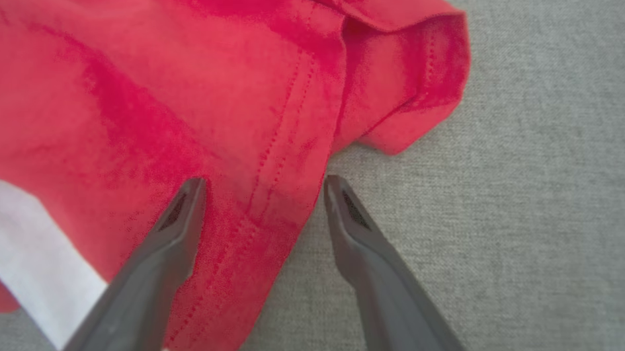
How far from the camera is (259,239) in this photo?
0.104 metres

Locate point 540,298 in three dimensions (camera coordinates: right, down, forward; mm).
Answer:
(73, 40, 110)

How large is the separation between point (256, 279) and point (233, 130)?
49mm

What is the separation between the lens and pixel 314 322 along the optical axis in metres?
0.106

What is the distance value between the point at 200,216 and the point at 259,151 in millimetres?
27

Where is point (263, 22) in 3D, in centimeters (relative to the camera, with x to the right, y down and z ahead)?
(-1.8, -5.7, 11.9)

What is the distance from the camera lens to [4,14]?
10.2 centimetres

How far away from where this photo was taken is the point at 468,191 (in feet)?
0.397

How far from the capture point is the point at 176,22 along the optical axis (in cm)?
11.7

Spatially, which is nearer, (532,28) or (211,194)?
(211,194)

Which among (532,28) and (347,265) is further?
(532,28)

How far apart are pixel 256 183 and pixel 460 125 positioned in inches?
3.21

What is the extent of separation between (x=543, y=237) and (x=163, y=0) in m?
0.162

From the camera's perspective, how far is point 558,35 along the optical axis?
0.148 metres

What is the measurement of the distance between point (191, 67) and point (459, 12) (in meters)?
0.090

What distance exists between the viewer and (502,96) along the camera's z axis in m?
0.135

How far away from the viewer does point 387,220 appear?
117 mm

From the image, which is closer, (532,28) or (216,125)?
(216,125)

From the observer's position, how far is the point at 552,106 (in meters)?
0.134

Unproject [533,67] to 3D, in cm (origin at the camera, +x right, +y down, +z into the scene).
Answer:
(9.0, -4.4, 14.1)
